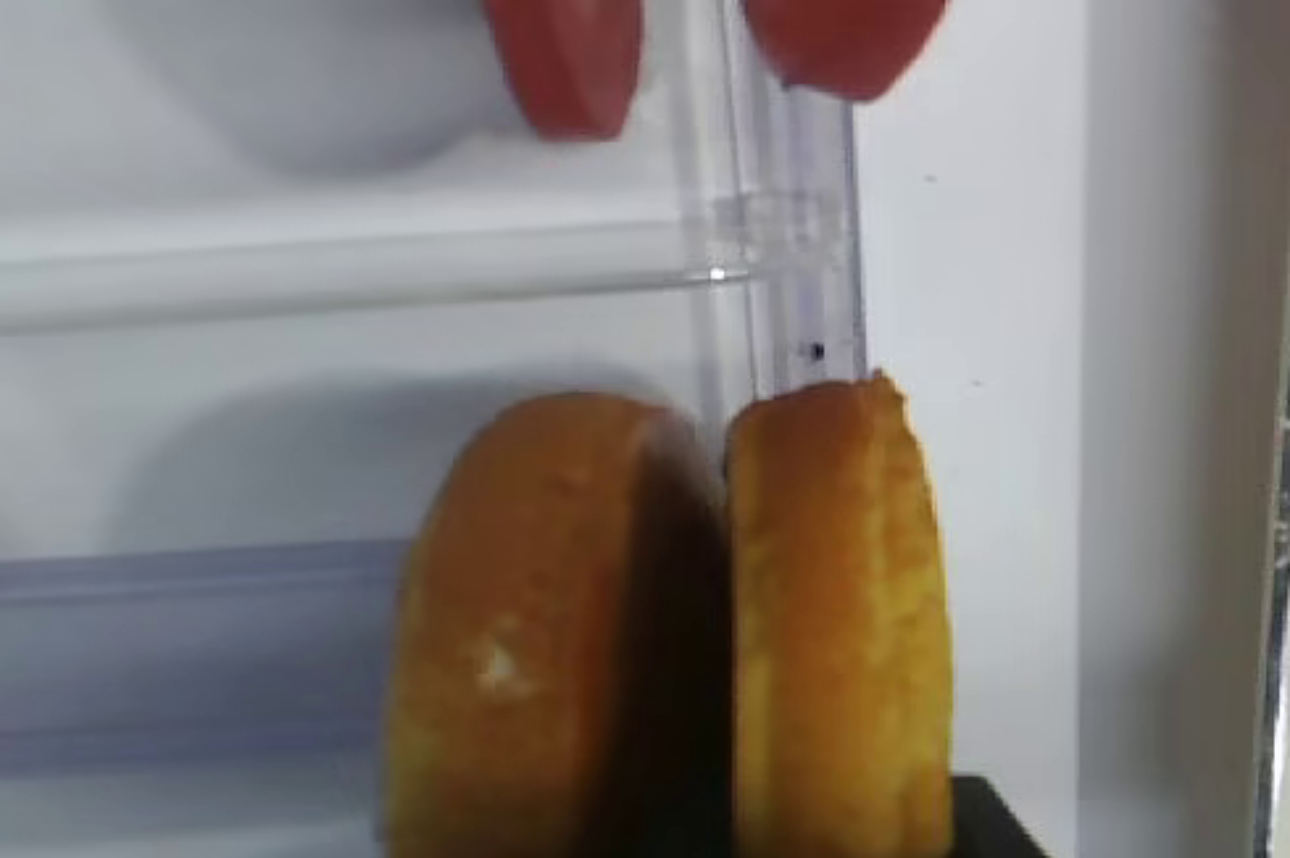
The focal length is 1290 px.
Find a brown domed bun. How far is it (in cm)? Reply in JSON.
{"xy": [846, 690], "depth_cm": 9.8}
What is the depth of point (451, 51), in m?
0.172
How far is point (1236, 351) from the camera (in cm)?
18.8
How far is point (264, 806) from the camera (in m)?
0.216
